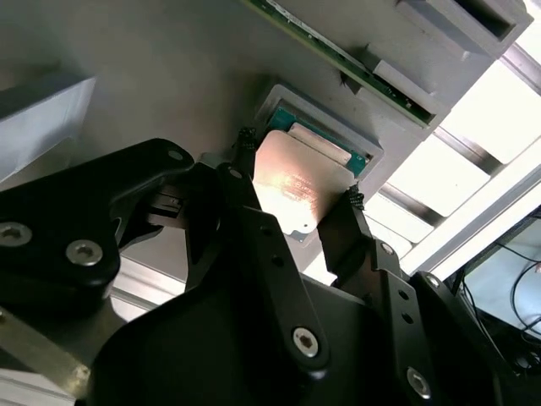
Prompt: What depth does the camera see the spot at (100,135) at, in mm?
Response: about 159 mm

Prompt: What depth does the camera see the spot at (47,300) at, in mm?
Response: about 59 mm

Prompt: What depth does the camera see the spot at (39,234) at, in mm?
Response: about 64 mm

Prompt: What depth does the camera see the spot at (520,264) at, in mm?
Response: about 1144 mm

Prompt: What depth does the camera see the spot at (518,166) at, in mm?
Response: about 172 mm

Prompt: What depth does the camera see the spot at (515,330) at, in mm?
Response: about 1426 mm

